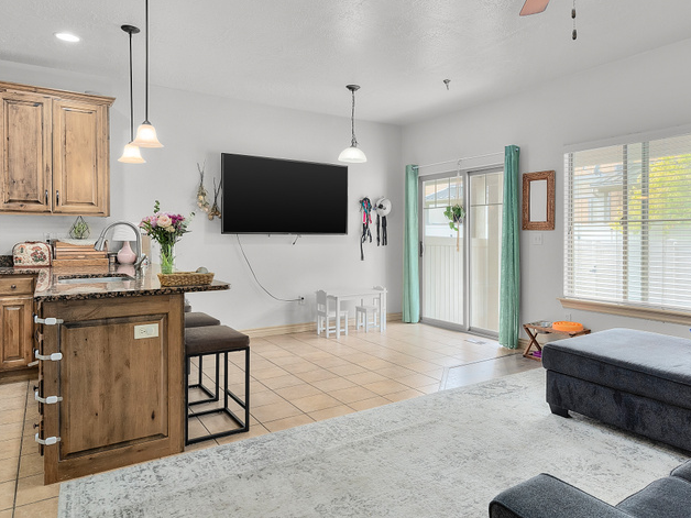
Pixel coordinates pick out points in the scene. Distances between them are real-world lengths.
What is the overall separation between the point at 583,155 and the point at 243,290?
387 cm

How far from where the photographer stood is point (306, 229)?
6362 mm

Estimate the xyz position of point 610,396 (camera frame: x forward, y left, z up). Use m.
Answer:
(2.93, -1.55, -0.80)

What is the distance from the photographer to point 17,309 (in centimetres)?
453

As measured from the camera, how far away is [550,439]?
115 inches

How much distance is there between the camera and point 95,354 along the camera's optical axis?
2742 millimetres

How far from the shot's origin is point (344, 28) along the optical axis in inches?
149

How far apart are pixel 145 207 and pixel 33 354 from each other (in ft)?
5.54

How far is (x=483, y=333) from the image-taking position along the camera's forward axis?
236 inches

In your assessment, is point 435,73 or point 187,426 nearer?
point 187,426

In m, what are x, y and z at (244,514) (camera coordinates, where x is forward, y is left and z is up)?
(2.32, 0.41, -1.08)

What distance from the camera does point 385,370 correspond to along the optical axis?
4.57 metres

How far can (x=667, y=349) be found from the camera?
2.99m

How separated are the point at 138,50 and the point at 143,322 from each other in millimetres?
2657

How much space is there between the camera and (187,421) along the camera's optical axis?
3342 millimetres

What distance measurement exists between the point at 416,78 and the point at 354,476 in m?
3.71

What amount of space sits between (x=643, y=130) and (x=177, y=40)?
3.81 meters

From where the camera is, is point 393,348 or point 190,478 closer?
point 190,478

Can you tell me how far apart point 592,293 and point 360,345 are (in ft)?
7.85

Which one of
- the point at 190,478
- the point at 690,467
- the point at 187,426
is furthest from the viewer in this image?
the point at 187,426

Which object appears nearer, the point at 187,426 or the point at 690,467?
the point at 690,467

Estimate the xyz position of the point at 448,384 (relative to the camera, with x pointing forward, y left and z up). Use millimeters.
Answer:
(4107, -827, -988)

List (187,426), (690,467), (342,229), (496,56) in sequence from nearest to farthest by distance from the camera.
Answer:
(690,467)
(187,426)
(496,56)
(342,229)
